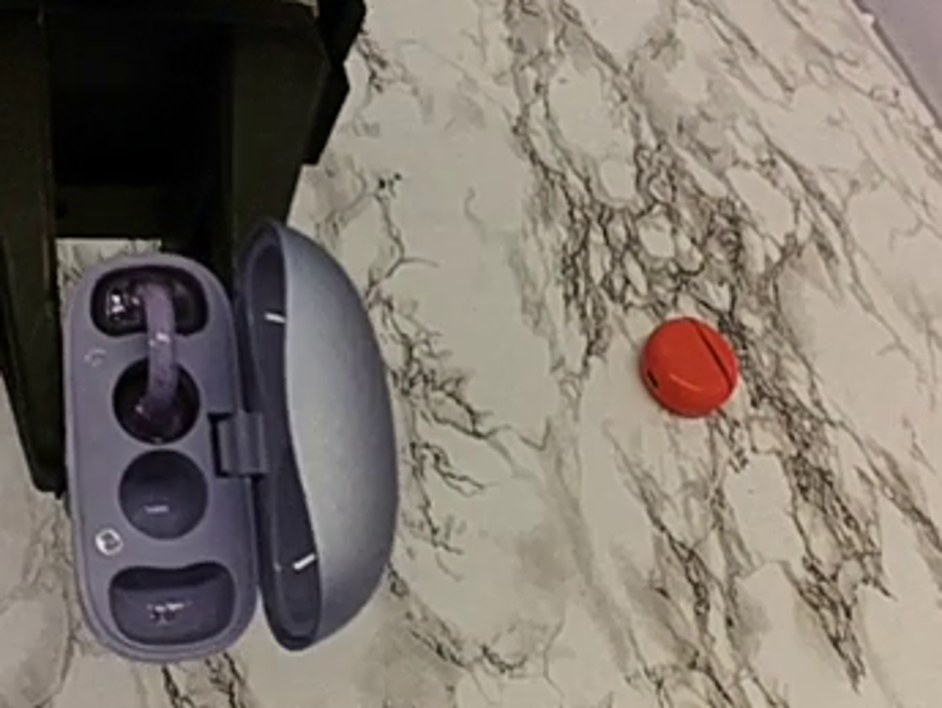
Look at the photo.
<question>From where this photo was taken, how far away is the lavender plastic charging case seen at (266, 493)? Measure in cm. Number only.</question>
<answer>13.5</answer>
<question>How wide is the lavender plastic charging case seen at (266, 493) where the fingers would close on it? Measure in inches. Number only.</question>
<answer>1.9</answer>
